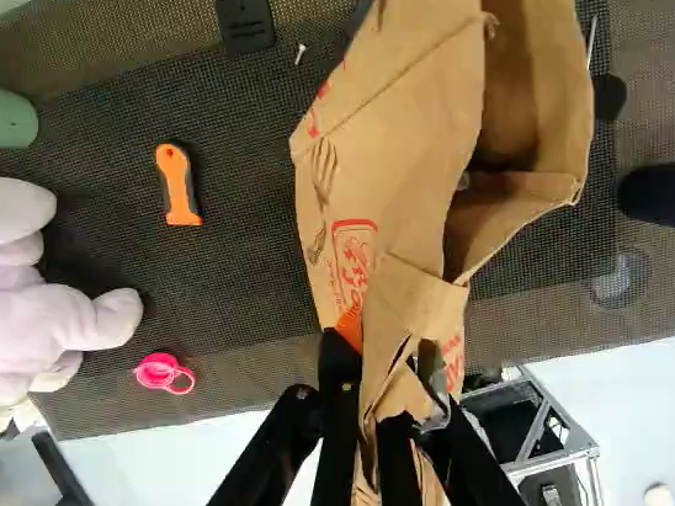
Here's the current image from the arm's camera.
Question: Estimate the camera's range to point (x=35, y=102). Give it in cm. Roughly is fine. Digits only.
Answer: 41

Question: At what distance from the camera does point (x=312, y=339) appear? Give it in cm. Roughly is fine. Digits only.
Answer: 45

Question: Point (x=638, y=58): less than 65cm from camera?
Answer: yep

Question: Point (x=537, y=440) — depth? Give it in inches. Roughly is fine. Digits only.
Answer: 24

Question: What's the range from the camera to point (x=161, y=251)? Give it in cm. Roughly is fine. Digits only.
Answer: 44

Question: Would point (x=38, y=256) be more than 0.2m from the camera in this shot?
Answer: yep

